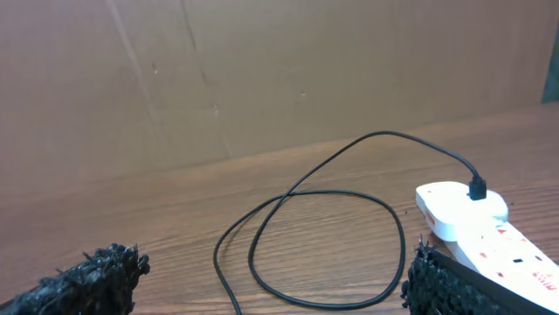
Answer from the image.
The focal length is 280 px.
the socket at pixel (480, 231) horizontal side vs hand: right
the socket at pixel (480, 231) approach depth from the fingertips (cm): 15.1
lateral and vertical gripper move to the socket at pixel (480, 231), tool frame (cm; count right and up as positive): 20.0, -11.1
